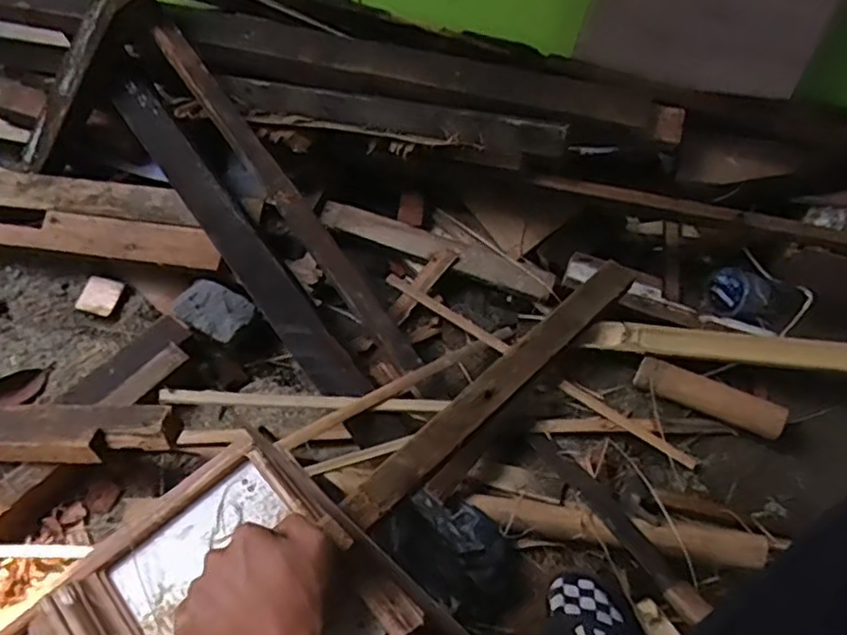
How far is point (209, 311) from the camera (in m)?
0.936
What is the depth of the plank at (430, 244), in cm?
99.7
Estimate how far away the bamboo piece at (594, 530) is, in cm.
78.8
